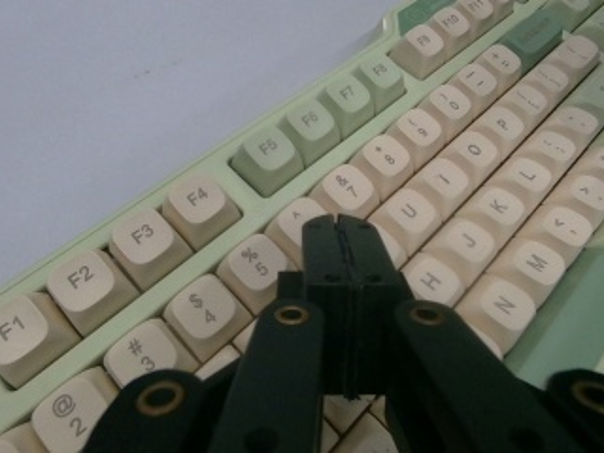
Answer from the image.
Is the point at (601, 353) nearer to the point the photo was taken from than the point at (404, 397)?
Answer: Nope.
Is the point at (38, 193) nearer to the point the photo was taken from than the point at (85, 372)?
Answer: Nope.
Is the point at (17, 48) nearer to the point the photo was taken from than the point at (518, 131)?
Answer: Nope.
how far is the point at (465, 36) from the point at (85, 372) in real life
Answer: 18.6 cm.
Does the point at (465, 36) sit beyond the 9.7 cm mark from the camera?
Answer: Yep.
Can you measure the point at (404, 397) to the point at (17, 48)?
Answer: 25.5 cm.
